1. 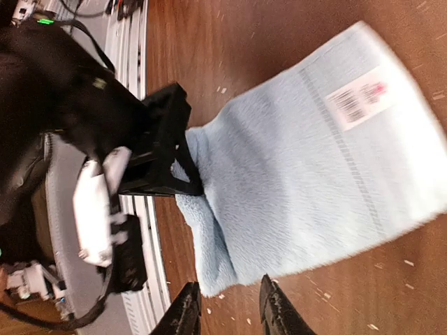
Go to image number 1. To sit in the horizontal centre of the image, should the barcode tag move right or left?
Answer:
Left
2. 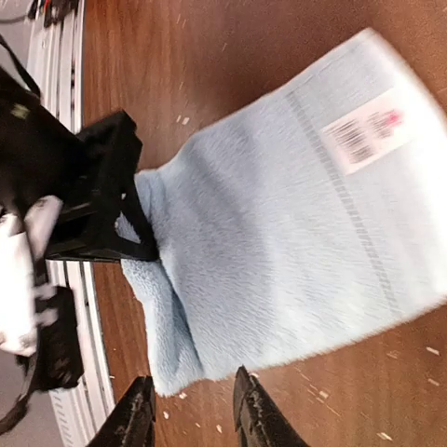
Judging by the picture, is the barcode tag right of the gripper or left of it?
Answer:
Right
